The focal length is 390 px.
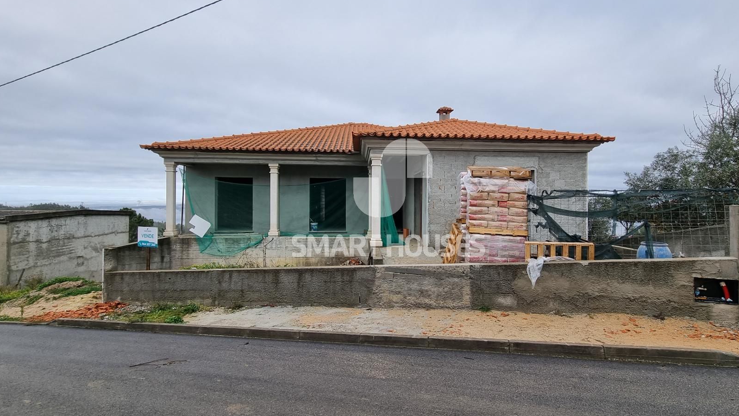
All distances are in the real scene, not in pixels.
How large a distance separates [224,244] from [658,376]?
10.0 metres

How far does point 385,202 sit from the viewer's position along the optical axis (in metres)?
10.4

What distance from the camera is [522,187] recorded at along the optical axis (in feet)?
24.2

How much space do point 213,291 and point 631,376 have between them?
23.9 feet

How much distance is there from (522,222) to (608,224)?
5.64 feet

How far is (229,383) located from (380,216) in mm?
6471

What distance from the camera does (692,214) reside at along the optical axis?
673 cm

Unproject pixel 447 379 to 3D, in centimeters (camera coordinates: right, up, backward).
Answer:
(87, -190, -429)

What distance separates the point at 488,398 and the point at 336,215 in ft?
30.8

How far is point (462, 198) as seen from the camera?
8117 mm

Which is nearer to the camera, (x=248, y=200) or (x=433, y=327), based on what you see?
(x=433, y=327)

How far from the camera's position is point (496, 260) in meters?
7.22

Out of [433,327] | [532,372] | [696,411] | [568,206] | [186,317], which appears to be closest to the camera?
[696,411]

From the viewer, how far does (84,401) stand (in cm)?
406

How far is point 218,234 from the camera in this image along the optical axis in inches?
495

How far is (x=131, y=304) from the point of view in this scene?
882 centimetres

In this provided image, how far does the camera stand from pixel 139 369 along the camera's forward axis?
16.5 ft

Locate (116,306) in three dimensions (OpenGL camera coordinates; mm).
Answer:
(-5472, -2128, -8761)

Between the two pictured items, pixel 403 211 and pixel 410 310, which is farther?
pixel 403 211

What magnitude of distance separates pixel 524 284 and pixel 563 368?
202 cm

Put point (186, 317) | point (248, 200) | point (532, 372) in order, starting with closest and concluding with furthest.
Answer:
point (532, 372) → point (186, 317) → point (248, 200)

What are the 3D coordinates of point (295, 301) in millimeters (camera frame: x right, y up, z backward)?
(-1433, -1838, -7752)
